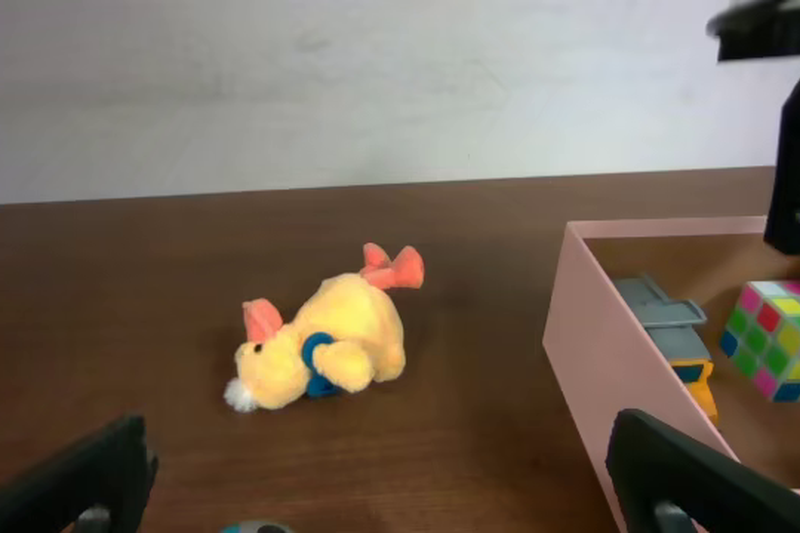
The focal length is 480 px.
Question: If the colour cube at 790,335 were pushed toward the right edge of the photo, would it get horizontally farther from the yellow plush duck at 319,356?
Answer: yes

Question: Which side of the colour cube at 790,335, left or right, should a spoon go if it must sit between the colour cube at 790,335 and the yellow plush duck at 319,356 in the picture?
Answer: left

